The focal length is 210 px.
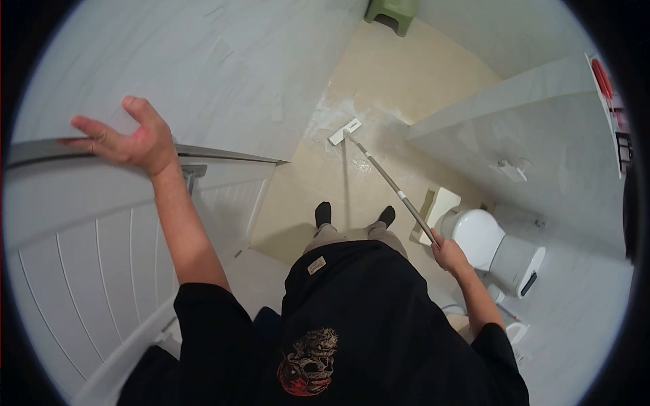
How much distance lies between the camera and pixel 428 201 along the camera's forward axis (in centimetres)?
126.6

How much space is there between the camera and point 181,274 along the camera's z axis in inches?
10.43

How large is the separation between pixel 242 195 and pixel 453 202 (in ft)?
4.05

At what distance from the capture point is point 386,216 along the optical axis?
135.1 centimetres

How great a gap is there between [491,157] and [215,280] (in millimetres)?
1647

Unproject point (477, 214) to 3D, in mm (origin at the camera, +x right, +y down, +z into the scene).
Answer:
(927, 10, 989)

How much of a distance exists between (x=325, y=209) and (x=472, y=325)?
1.14 meters

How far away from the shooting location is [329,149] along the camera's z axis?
4.246 ft

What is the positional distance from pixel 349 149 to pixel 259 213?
741 mm

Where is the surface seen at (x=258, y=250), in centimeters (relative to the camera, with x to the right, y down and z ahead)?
(-46.9, 27.9, 147.4)

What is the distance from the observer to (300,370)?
187mm

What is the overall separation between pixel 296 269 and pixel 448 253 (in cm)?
40.4

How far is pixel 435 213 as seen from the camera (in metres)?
1.18

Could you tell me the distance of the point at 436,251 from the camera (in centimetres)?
50.8

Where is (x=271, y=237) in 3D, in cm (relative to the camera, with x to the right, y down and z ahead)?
(-35.3, 17.4, 143.2)

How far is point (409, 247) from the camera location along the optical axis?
4.496ft

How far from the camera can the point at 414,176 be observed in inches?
51.43
